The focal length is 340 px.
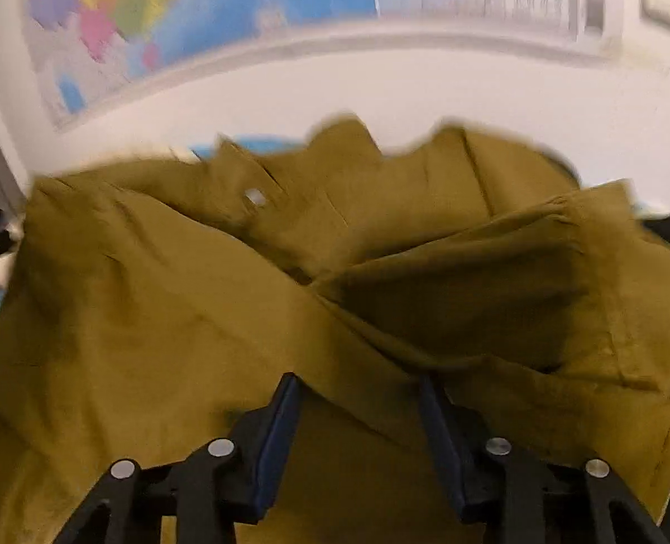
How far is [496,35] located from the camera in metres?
0.156

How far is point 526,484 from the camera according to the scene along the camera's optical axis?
0.057 meters

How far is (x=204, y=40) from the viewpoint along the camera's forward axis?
0.828ft

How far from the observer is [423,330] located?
13.3 centimetres

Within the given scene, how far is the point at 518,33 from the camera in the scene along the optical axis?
14.8 cm

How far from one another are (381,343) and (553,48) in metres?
0.197

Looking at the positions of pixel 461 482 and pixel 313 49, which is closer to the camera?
pixel 461 482

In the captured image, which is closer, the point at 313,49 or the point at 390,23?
the point at 390,23

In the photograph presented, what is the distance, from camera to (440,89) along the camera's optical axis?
0.202 metres

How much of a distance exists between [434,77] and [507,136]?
6.3 cm

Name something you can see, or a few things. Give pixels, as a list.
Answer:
- olive jacket [161,327]

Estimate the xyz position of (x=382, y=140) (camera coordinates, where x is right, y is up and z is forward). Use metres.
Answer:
(0.035, 0.102, 0.252)

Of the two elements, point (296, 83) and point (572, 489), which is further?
point (296, 83)

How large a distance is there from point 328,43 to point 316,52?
0.043ft

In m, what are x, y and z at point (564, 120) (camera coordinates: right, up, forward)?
(0.143, 0.100, 0.168)

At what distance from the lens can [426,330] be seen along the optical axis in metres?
0.133

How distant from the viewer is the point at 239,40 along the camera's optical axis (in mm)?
240

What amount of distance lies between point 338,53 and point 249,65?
0.289 ft
